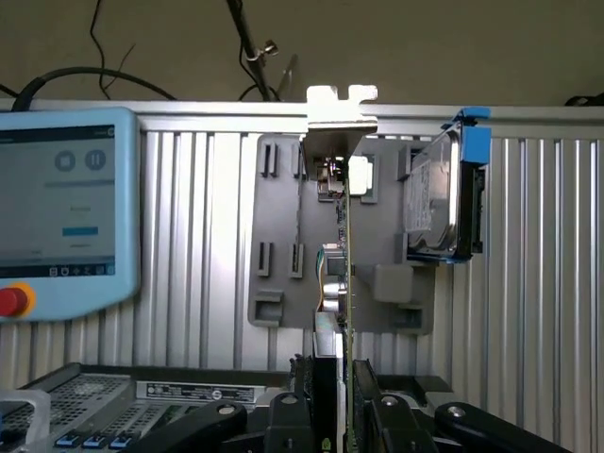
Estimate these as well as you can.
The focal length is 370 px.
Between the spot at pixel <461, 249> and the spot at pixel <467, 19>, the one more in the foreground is the spot at pixel <461, 249>.
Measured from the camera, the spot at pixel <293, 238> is 41.7 cm away.
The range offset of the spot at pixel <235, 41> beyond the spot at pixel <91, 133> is 89.4 cm.
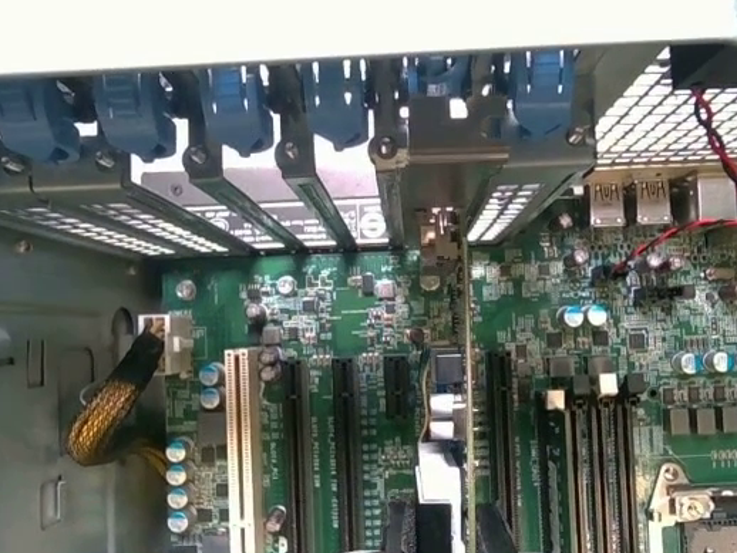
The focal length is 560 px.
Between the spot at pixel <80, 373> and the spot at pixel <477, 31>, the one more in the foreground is the spot at pixel <477, 31>.
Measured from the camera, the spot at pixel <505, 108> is 11.9 cm away.
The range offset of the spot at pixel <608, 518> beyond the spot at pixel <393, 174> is 8.3 cm.
